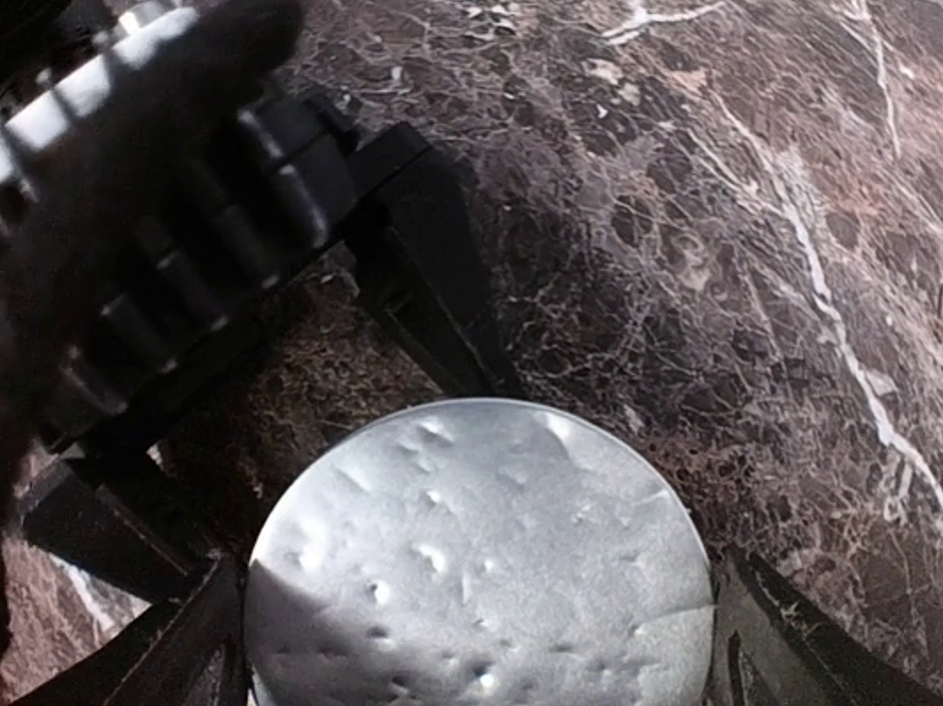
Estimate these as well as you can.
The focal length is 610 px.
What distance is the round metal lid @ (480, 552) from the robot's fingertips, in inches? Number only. 0.3
